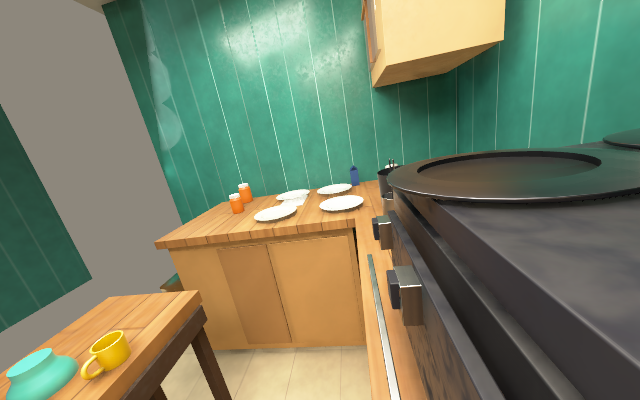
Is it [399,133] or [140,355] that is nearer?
[140,355]

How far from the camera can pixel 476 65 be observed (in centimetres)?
138.3

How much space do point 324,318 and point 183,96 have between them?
2.013 m

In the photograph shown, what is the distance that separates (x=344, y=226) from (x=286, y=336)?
848mm

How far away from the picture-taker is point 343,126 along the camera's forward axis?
5.890 ft

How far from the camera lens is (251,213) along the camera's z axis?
1503 millimetres

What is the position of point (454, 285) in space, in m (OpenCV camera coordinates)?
(0.130, 0.082, 0.217)

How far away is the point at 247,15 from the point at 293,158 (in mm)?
1072

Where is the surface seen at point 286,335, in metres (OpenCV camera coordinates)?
(-0.210, 0.850, 1.415)

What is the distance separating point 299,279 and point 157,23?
7.124 ft

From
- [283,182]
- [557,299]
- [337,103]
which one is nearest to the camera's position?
[557,299]

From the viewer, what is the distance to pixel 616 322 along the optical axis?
97mm

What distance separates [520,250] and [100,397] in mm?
826

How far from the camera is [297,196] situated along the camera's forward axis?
67.13 inches

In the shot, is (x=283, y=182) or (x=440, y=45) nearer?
(x=440, y=45)

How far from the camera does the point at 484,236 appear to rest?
178 millimetres

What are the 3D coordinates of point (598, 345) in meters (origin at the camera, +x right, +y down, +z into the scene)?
(0.117, 0.061, 0.095)

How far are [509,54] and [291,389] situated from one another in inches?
82.12

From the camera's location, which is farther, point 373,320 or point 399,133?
point 399,133

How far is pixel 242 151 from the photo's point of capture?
1.948 metres

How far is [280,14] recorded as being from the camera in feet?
5.309

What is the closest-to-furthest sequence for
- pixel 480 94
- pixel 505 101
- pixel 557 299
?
pixel 557 299
pixel 505 101
pixel 480 94

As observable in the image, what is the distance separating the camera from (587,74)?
0.772 meters
